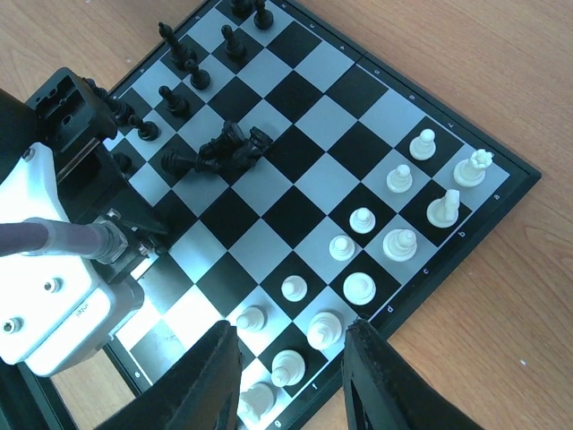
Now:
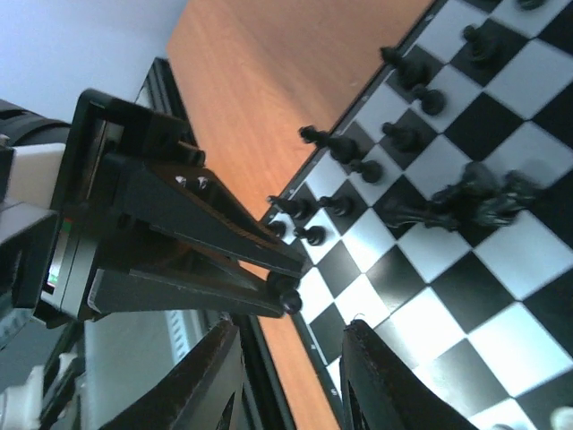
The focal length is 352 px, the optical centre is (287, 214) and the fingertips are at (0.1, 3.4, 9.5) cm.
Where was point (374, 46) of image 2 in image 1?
[151, 32]
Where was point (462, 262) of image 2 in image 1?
[223, 196]
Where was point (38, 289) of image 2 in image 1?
out of view
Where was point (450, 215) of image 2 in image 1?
[214, 160]
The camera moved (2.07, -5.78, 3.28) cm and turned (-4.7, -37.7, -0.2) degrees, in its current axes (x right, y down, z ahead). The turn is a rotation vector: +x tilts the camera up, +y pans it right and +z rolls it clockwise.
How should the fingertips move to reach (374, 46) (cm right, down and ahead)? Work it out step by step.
In image 1: (151, 32)
Lens distortion: small
With the camera's turn undone = (151, 32) rotated by (4.7, 37.7, 0.2) degrees = (392, -1)
Parallax in y = -1 − 46 = -47 px
Pixels from centre = -1 − 214 = -215 px
Depth = (focal length × move down − pixels from centre × move ahead) ÷ parallax = (352 × (-5.78) − (-215) × 3.28) ÷ (-47) = (-2034.56 − (-705.2)) ÷ (-47) = -1329.36 ÷ (-47) = 28.3 cm
Right of the camera ≈ 7.2 cm
Down from the camera ≈ -13.7 cm
Offset = (right, down, depth) − fingertips = (7.2, -13.7, 28.3) − (0.1, 3.4, 9.5) = (7.1, -17.1, 18.8) cm
If I closed now, would that point be between the fingertips? no
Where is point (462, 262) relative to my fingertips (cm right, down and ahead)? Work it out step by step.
In image 1: (223, 196)
Lens distortion: small
With the camera's turn undone = (223, 196) rotated by (4.7, 37.7, 0.2) degrees = (470, 162)
Parallax in y = 162 − 262 = -100 px
Pixels from centre = 162 − 214 = -52 px
Depth = (focal length × move down − pixels from centre × move ahead) ÷ parallax = (352 × (-5.78) − (-52) × 3.28) ÷ (-100) = (-2034.56 − (-170.56)) ÷ (-100) = -1864 ÷ (-100) = 18.6 cm
Right of the camera ≈ 9.4 cm
Down from the camera ≈ 2.5 cm
Offset = (right, down, depth) − fingertips = (9.4, 2.5, 18.6) − (0.1, 3.4, 9.5) = (9.3, -0.9, 9.1) cm
If I closed now, would that point be between the fingertips? no
